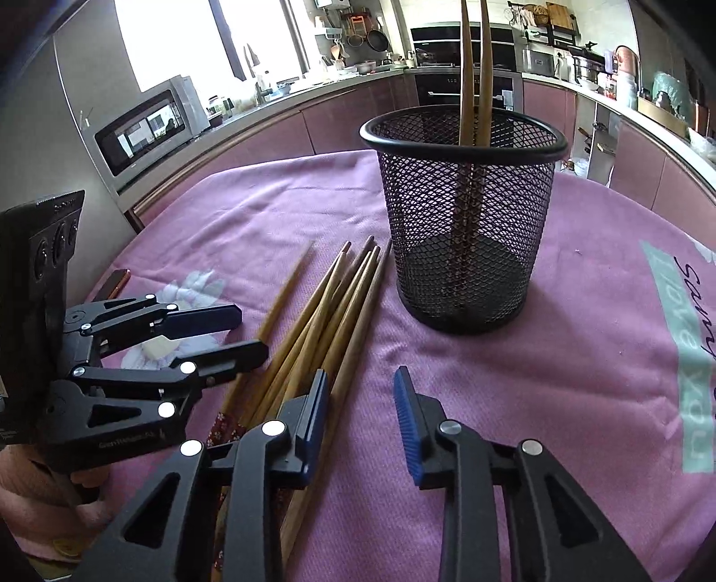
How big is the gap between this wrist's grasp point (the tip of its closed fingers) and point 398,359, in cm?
2.2

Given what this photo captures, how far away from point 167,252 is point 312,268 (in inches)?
9.09

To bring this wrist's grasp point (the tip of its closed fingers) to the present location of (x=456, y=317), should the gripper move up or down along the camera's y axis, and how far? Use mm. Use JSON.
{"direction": "up", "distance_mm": 33}

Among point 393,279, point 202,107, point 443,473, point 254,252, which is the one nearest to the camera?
point 443,473

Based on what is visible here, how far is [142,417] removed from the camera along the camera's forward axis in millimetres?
69

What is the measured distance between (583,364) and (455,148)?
12.0 cm

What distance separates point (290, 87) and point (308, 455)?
1879mm

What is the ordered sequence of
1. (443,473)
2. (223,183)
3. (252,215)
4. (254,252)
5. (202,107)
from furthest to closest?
(202,107), (223,183), (252,215), (254,252), (443,473)

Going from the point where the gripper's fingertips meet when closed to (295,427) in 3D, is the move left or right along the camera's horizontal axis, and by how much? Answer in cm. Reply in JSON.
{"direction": "left", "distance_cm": 2.2}

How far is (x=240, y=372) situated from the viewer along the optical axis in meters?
0.135

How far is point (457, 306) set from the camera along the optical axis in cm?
12.5

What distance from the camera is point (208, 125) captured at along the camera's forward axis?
69.4cm

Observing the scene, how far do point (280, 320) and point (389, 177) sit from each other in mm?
110

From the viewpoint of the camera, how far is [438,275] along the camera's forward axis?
0.116 metres

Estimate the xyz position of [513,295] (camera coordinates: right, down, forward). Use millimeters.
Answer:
(75, -7, 119)

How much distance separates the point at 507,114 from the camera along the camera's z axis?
0.097 metres

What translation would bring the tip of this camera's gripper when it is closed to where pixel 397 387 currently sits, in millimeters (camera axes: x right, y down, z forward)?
(15, -4, -17)

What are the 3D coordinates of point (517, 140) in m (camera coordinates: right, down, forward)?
(0.079, -0.084, 0.100)

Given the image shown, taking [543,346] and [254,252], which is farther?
[254,252]

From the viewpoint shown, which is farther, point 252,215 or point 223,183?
point 223,183

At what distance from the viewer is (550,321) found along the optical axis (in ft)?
0.410

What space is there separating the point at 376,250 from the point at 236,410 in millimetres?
136

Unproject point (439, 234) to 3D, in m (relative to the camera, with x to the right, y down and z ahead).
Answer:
(0.030, -0.029, 0.099)

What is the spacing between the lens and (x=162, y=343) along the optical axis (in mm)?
176

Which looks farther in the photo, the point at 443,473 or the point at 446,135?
the point at 446,135

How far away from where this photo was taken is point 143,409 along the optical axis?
2.88 inches

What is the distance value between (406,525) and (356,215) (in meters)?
0.221
